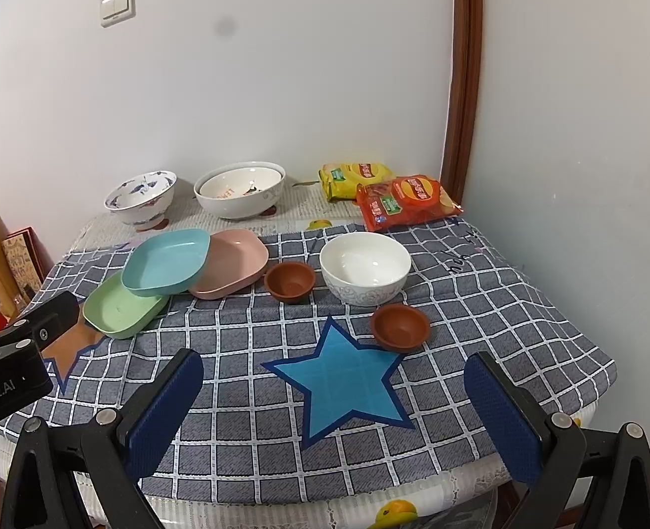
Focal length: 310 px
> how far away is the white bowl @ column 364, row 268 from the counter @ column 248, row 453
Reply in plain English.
Around 29.9 cm.
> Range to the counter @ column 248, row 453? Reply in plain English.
I'd estimate 26.2 cm.
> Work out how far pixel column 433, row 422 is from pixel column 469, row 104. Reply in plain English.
Around 70.7 cm, point to point.
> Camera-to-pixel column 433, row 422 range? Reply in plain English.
It's 27.8 cm away.
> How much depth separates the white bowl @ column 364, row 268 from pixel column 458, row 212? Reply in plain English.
11.8 cm farther.
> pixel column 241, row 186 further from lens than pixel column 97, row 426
Yes
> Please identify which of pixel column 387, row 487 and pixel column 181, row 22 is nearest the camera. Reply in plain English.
Pixel column 387, row 487, I think.
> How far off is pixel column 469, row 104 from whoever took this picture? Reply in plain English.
Estimated at 62.7 cm.
